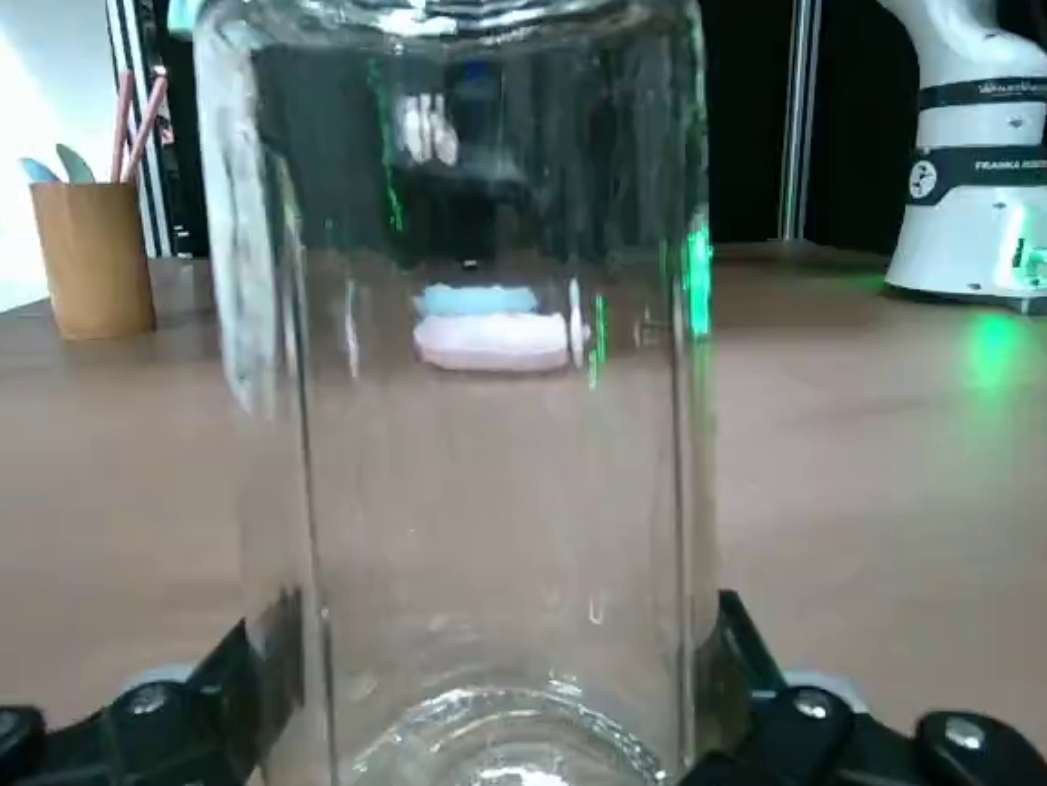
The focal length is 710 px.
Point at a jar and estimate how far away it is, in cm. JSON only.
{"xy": [455, 139], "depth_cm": 10.1}
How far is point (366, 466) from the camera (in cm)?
11.2
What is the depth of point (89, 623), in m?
0.21
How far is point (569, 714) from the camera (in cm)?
12.3
